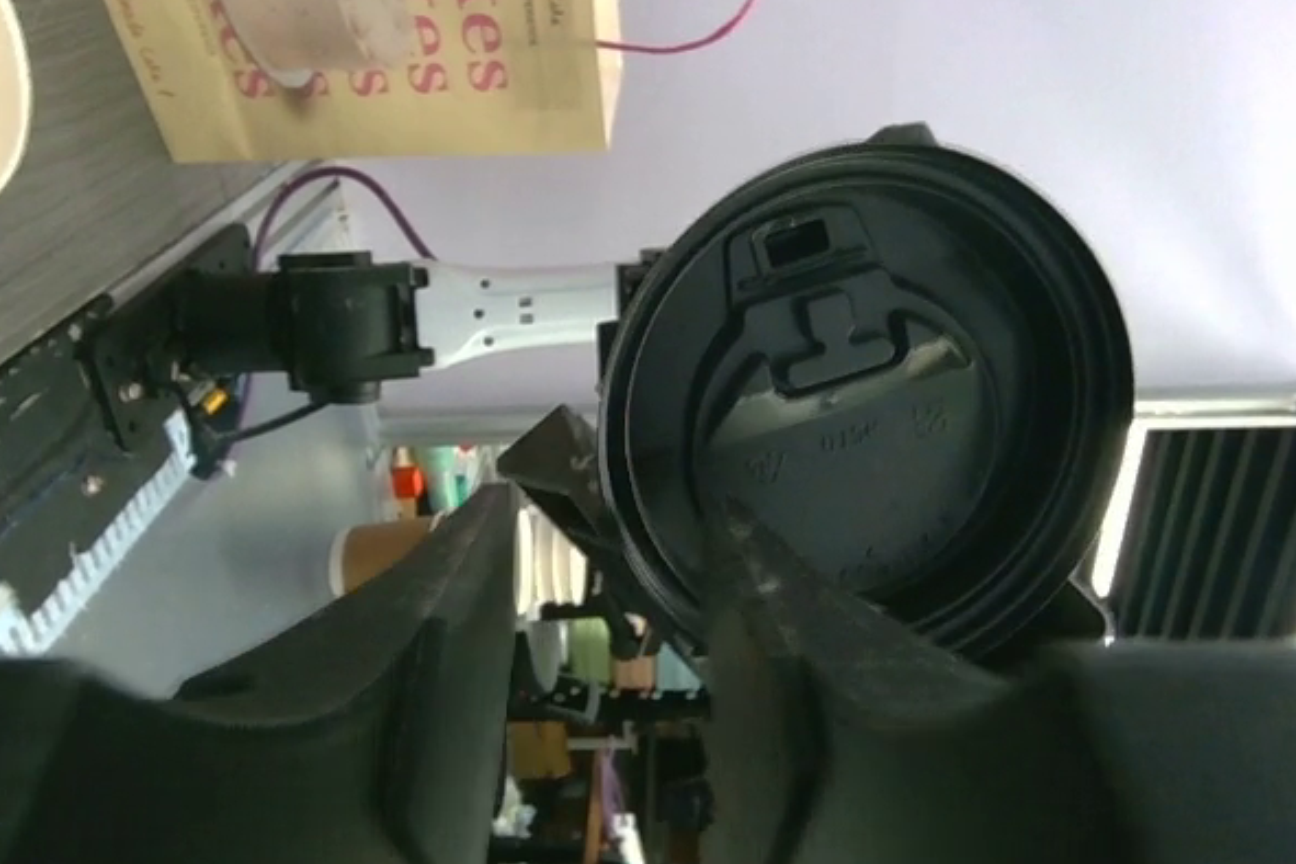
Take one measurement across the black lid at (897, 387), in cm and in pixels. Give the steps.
Actual span ~ 8.9 cm
Edges: (606, 371), (1131, 400)
Span in the image = sqrt((1131 - 606)**2 + (400 - 371)**2) = 526 px
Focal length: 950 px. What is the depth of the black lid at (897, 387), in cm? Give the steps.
Distance = focal length * actual span / span in the image = 950 * 8.9 / 526 = 16.1 cm
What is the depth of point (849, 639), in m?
0.08
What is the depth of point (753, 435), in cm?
16.5
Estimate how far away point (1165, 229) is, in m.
0.86
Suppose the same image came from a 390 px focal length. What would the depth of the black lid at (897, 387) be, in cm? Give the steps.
Distance = focal length * actual span / span in the image = 390 * 8.9 / 526 = 6.6 cm
